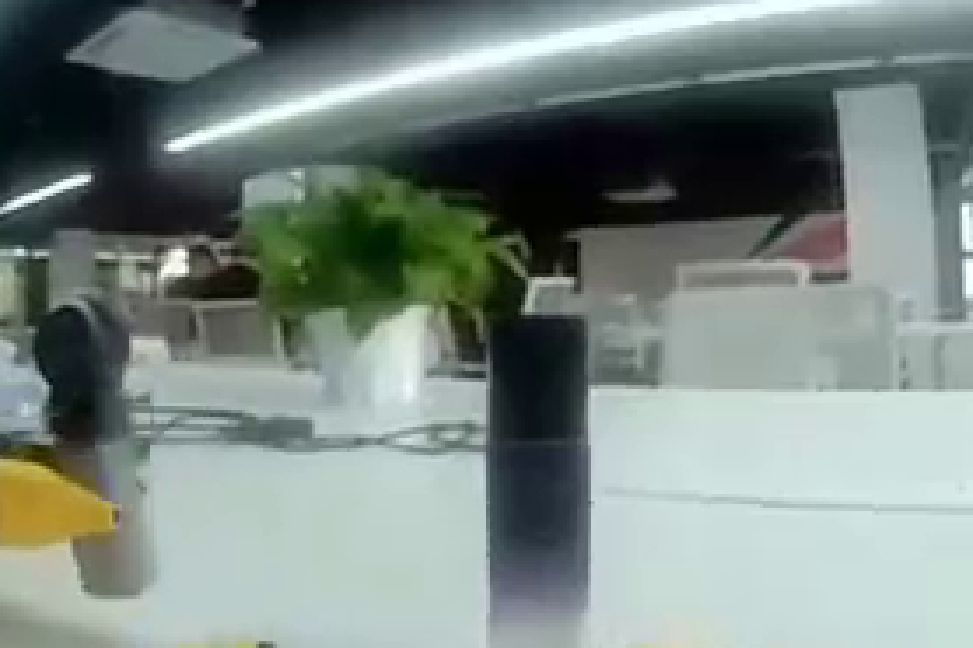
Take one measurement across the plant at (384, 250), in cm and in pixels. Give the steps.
Real span: about 18.8 cm
Edge pixels: (368, 172), (397, 312)
Span in the image = sqrt((397 - 368)^2 + (312 - 172)^2) = 143 px
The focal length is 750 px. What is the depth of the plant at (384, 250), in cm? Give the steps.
Distance = focal length * real span / span in the image = 750 * 18.8 / 143 = 98.6 cm
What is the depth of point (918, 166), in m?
4.528
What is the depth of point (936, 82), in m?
4.553
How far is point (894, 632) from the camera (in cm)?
22.4
